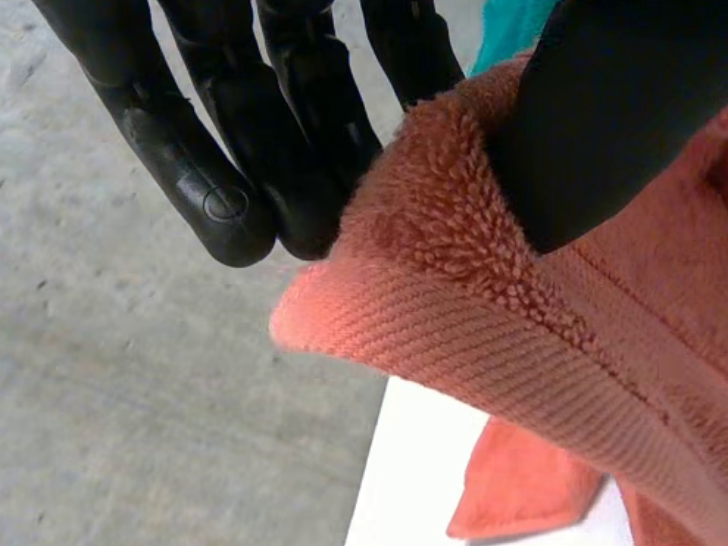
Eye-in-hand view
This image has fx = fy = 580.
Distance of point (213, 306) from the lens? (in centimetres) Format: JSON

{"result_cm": 70.9}

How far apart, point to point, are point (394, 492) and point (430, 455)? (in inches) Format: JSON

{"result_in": 2.6}

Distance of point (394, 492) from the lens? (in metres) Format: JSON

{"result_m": 0.612}

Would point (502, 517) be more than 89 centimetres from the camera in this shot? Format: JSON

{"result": false}

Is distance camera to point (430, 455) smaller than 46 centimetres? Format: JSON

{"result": false}

